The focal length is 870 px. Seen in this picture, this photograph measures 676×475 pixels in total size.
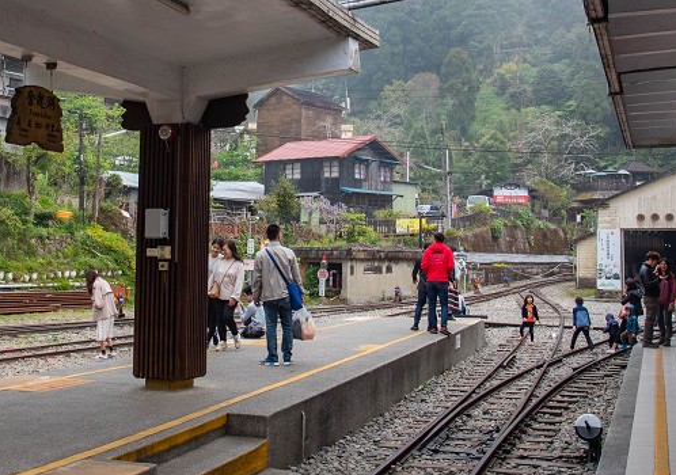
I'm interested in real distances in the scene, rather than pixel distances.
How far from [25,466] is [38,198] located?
29625 millimetres

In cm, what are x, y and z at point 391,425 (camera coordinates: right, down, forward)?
(62, 224, 1099)

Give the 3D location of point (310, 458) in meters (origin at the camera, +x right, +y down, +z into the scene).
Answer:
(-0.30, 2.17, 8.99)

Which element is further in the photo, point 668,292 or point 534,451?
point 668,292

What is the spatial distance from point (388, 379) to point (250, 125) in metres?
59.1

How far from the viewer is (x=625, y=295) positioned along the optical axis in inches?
747

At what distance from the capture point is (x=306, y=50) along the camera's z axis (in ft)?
29.7

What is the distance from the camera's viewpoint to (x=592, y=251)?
39.8m

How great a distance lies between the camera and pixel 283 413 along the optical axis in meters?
8.32

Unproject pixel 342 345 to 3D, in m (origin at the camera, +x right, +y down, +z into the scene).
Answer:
(0.05, 1.63, 13.77)

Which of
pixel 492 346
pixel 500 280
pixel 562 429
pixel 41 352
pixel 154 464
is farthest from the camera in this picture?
pixel 500 280

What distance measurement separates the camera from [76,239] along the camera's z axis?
3158 cm

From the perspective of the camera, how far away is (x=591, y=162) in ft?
217

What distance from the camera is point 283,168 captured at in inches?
2176

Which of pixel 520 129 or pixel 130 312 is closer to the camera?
pixel 130 312

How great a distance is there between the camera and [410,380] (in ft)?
43.6

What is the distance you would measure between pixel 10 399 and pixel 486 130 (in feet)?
222

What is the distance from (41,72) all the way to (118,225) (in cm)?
2831

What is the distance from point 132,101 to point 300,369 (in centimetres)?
385

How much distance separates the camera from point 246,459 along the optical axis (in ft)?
24.9

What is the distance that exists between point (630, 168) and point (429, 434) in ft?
198

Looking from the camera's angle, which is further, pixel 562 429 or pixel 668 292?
pixel 668 292

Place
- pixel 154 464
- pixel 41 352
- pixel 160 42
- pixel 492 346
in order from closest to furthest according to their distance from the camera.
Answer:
pixel 154 464 → pixel 160 42 → pixel 41 352 → pixel 492 346
